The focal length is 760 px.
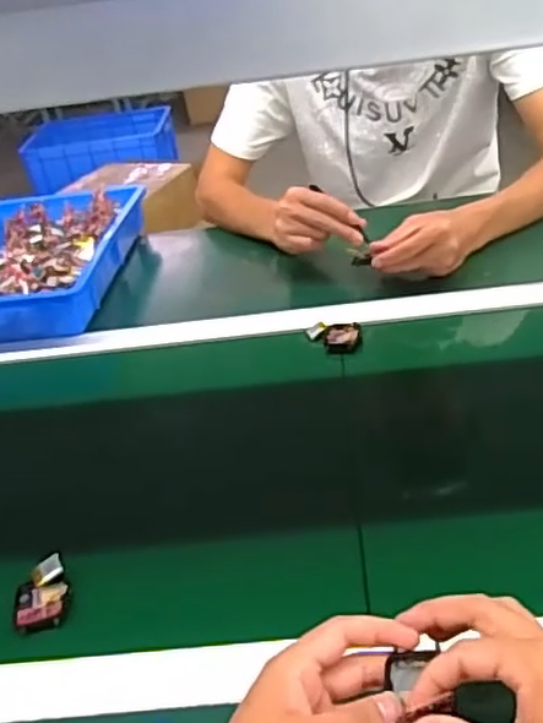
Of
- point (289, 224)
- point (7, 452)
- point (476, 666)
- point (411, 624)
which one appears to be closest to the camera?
point (476, 666)

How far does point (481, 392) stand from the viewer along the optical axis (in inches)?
47.65

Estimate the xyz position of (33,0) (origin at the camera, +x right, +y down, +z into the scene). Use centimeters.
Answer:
(-9.4, -14.4, 30.3)

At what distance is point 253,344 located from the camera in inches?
33.42

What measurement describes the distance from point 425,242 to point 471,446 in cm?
48.8

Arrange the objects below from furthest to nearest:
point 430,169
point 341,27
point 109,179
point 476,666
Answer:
point 109,179, point 430,169, point 476,666, point 341,27

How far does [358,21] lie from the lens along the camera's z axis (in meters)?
0.303

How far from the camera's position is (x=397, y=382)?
1.210 m

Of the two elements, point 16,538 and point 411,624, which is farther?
point 16,538

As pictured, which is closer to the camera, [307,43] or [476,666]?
[307,43]

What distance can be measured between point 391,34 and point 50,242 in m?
0.841

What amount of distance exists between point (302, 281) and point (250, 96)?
0.299 m

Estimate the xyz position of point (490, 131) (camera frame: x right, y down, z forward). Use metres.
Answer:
(0.324, -0.340, 1.085)

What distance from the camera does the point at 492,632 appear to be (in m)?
0.408

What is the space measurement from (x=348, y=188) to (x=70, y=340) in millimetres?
467

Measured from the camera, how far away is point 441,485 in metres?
1.222

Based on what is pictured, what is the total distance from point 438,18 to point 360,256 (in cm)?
58.3

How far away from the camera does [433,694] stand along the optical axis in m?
0.402

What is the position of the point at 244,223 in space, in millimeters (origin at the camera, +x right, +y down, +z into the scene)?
(-34, -186, 1010)

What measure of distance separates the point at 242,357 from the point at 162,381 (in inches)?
4.68

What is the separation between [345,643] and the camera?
16.81 inches

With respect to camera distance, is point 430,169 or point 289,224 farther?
point 430,169

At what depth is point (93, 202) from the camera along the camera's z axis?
3.658 ft
